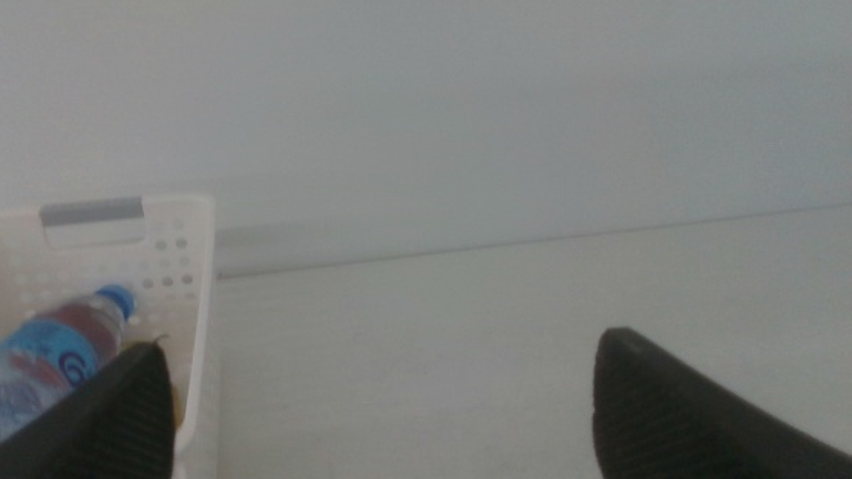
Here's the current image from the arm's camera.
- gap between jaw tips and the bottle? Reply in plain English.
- The gap is 36.2 cm.
